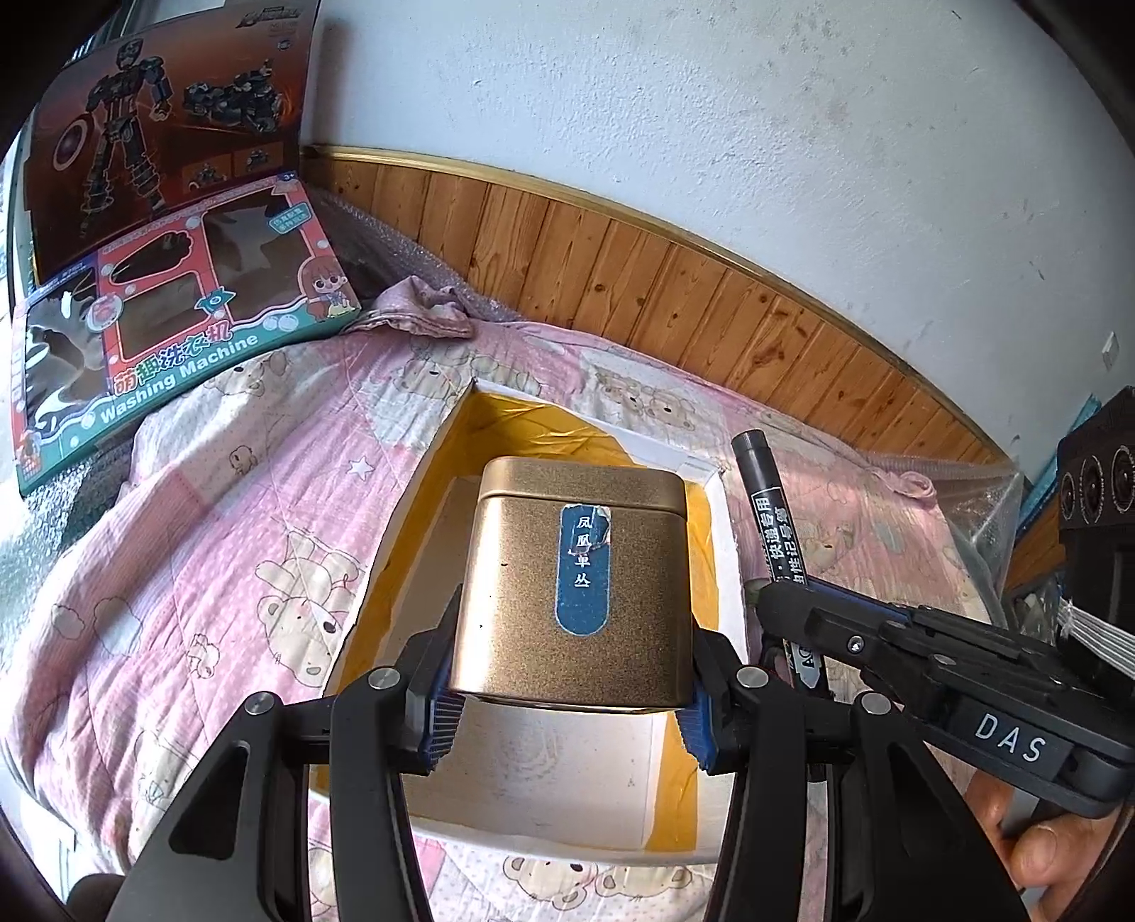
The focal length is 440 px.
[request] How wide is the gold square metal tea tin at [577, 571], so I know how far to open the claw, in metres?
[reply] ~0.044m.
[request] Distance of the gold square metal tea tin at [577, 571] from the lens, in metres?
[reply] ~0.081m.
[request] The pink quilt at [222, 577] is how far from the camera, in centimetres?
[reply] ~26.7cm.
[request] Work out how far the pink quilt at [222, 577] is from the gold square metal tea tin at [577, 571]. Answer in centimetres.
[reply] ~34.5cm.
